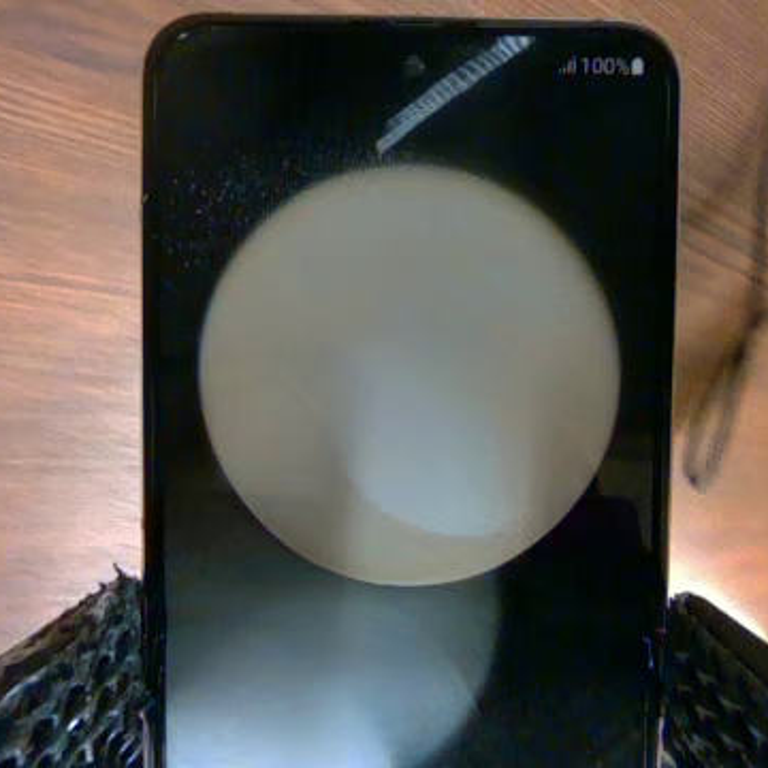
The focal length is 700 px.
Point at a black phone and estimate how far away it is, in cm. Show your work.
Location: (408, 163)
Opposite edges: (146, 392), (670, 392)
Span in pixels = 670 − 146 = 524 px
Physical span ≈ 6.8 cm
Depth = focal length × physical span ÷ span in pixels = 700 × 6.8 ÷ 524 = 9.1 cm
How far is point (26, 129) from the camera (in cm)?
18.0
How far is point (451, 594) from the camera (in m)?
0.09
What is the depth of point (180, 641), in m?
0.09
